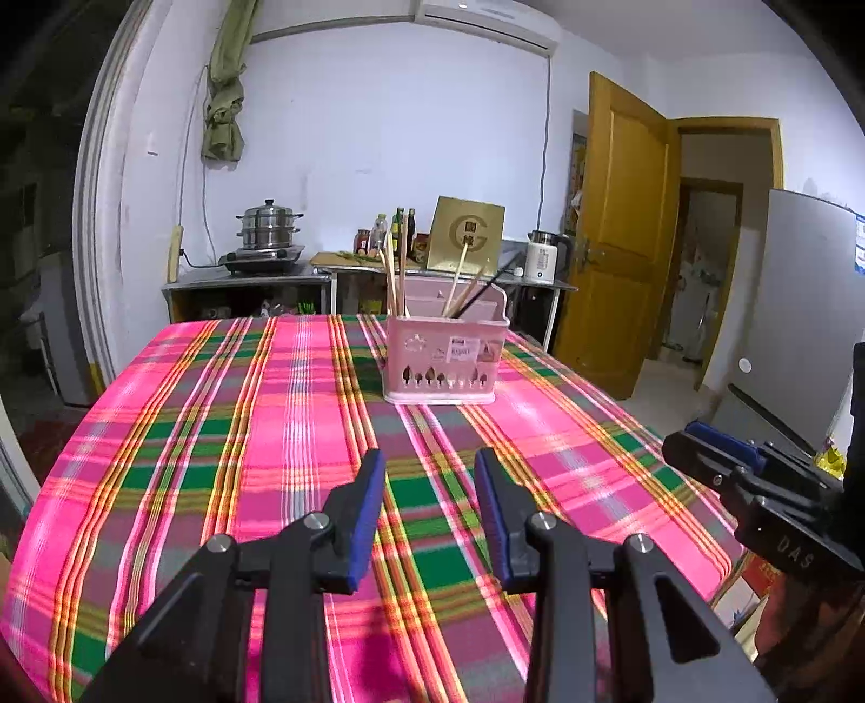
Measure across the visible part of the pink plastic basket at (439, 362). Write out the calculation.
Real size: about 14.0 cm
Edges: (387, 338), (501, 348)
Size in the image = sqrt((501 - 387)^2 + (348 - 338)^2) = 114 px
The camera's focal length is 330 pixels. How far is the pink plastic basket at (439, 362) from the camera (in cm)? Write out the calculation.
Depth = focal length * real size / size in the image = 330 * 14.0 / 114 = 40.5 cm
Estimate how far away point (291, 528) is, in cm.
7.0
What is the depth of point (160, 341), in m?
0.49
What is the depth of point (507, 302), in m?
1.71
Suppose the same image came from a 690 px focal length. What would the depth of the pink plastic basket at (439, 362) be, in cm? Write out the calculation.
Depth = focal length * real size / size in the image = 690 * 14.0 / 114 = 84.7 cm
